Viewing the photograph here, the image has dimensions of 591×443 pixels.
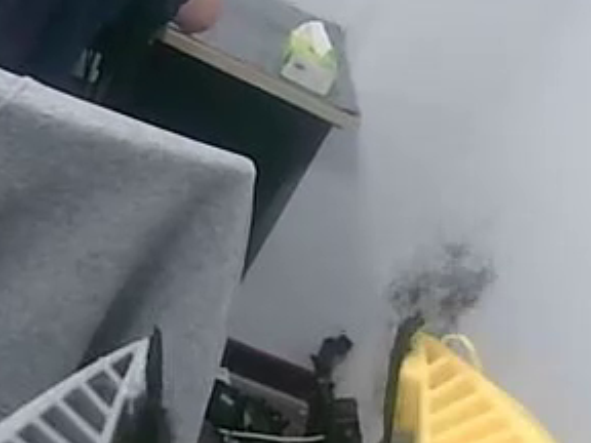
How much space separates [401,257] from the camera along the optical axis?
6.487 ft

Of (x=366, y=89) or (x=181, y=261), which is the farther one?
(x=366, y=89)

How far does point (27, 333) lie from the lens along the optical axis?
0.706m

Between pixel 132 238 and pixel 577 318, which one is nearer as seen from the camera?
pixel 132 238

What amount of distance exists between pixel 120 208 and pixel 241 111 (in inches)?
56.15

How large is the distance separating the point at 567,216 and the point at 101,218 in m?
0.981

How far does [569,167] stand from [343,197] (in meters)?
0.837

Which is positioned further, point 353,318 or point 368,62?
point 368,62

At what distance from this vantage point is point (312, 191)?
2434 mm

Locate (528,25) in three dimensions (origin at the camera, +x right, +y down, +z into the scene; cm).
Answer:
(45.8, -38.6, 184.1)

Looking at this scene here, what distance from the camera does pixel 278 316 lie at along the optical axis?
2.426 m

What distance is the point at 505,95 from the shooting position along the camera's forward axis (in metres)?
1.825

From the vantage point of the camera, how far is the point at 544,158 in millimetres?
1615

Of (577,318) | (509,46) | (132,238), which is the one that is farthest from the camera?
(509,46)

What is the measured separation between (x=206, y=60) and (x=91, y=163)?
4.154 feet

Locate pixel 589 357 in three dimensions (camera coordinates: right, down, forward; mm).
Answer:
(399, 185, 1290)

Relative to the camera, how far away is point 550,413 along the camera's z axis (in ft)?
4.327

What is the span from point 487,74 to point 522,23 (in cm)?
12.2

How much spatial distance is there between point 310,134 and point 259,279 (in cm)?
56.7

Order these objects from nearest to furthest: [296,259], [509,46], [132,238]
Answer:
1. [132,238]
2. [509,46]
3. [296,259]

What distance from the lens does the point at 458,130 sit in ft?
6.396

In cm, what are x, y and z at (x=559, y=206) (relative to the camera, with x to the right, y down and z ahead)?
(42.3, -2.5, 151.5)

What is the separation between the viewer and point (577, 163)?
1.514 meters
